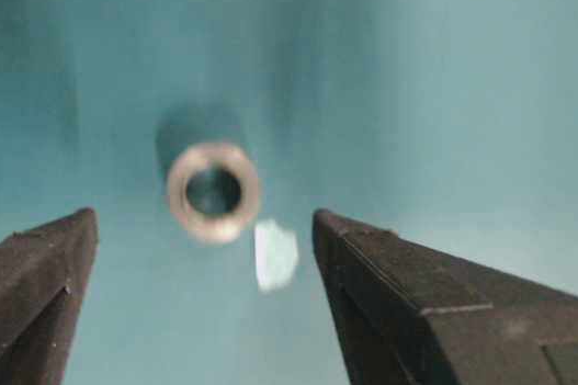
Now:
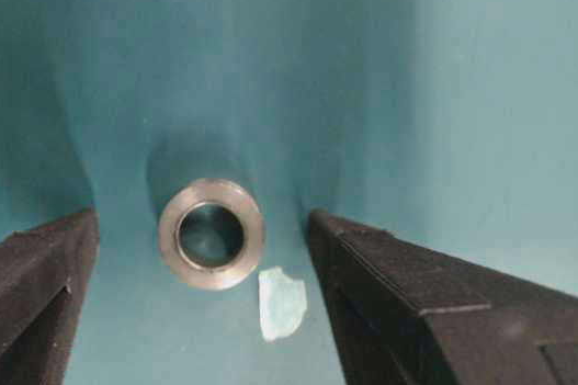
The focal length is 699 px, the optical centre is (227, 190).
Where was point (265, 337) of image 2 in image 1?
[261, 285]
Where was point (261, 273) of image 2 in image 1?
[257, 225]
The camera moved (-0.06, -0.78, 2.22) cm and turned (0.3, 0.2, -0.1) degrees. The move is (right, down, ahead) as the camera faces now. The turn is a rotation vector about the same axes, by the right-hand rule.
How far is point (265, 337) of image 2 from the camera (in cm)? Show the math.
In image 1: (261, 285)
Lens distortion: small
Without the rotation = (261, 285) rotated by (-0.3, -0.2, 0.1) degrees = (258, 289)
Parallax in y = 289 - 337 = -48 px
Pixels from centre = 289 - 190 = 99 px
Depth = (focal length × move down - pixels from centre × move ahead) / parallax = (699 × (-0.78) - 99 × 2.22) / (-48) = (-545.22 - 219.78) / (-48) = -765 / (-48) = 15.9 cm
